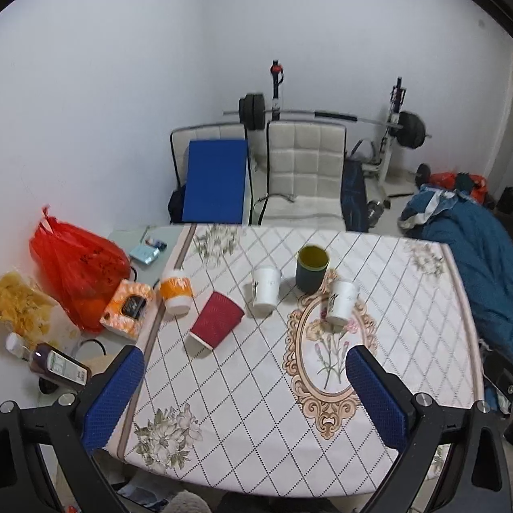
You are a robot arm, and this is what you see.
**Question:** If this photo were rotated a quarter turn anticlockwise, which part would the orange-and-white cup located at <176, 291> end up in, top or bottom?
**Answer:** bottom

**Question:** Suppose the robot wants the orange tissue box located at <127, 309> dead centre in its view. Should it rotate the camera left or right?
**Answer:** left

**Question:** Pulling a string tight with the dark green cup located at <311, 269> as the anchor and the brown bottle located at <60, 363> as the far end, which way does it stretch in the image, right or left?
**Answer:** left

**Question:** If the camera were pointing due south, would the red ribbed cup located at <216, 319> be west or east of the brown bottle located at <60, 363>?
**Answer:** west

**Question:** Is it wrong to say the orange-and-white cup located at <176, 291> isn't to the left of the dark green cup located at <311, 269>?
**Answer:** yes

